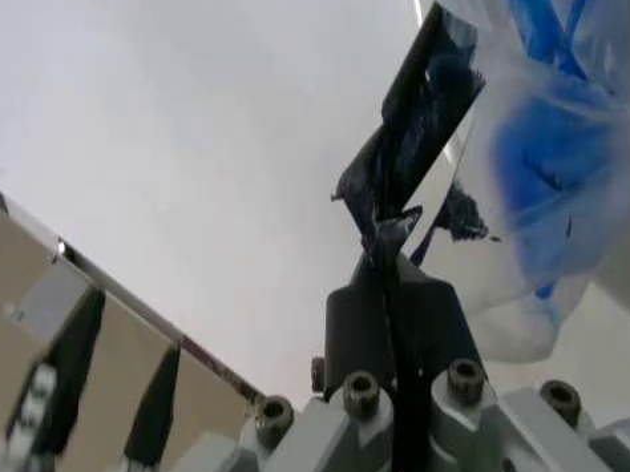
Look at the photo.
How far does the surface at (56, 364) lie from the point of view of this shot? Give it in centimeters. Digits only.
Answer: 20.1
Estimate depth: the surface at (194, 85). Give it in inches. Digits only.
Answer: 19.6
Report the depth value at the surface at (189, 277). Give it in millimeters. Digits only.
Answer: 735
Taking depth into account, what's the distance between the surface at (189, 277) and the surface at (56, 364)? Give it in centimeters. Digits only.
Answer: 54.2
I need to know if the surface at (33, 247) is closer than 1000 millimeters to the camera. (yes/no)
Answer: No
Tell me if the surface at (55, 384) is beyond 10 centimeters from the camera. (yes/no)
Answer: Yes
